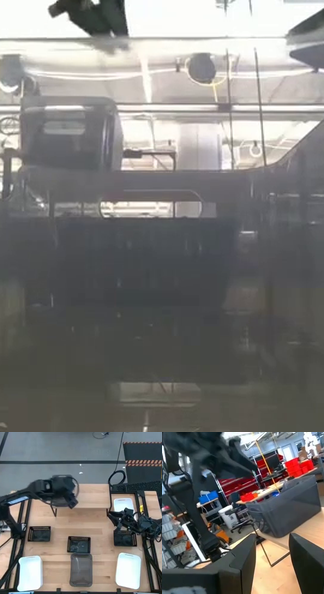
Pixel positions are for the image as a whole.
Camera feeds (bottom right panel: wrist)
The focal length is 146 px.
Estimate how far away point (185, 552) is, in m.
2.474
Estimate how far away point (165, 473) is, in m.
0.512
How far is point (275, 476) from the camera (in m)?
3.612
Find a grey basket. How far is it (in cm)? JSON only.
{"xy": [289, 506], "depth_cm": 37.1}
